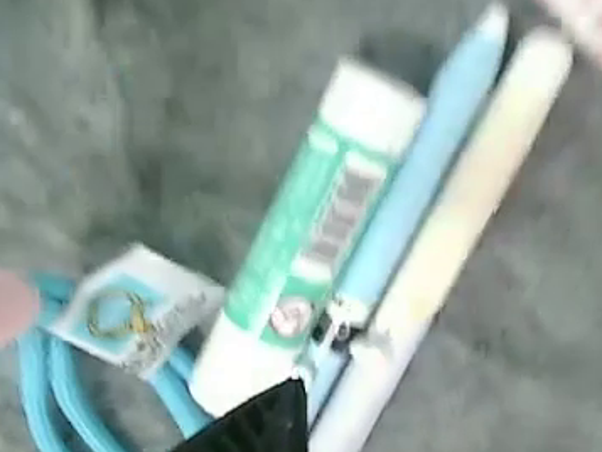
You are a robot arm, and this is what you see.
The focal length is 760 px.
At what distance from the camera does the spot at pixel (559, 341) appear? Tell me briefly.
The depth is 0.175m.
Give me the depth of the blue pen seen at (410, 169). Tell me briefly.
Approximately 0.164m.
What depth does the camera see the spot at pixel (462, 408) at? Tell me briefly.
That's 0.183m.
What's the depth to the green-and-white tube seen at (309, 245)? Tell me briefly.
Depth: 0.165m.
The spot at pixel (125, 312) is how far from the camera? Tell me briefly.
I'd estimate 0.174m.
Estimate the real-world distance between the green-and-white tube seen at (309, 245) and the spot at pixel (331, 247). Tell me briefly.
That's roughly 0.005m.
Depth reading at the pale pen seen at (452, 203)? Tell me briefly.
Roughly 0.165m from the viewpoint.
